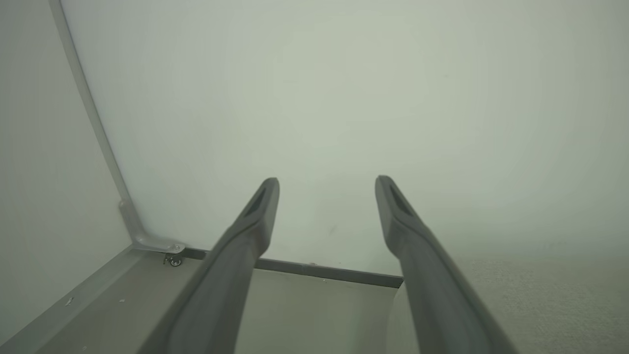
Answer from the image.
distance from camera to the spot at (517, 108) (inches)	19
depth of the spot at (542, 226) (inches)	22
the spot at (518, 250) or the spot at (393, 42) in front	spot at (393, 42)
d(the spot at (517, 108), the spot at (542, 226)) (inches)	12
depth order the spot at (203, 130) vs the spot at (179, 194) - farther	spot at (179, 194)
camera-to-spot at (48, 190) distance (inches)	25
